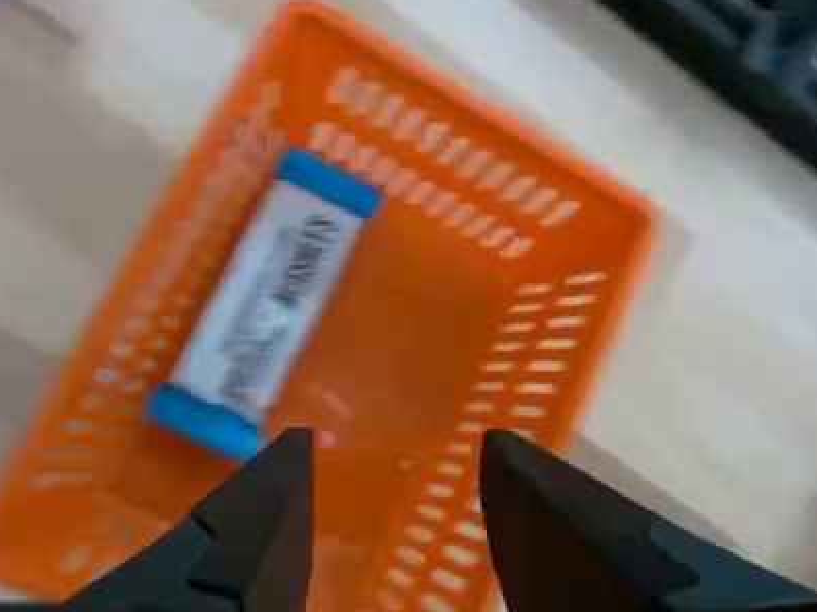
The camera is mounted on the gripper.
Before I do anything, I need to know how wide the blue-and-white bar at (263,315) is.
3.0 centimeters
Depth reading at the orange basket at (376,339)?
21.4 centimeters
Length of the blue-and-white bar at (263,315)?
9.2 centimeters
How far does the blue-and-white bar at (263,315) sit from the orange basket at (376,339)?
3.8 centimeters
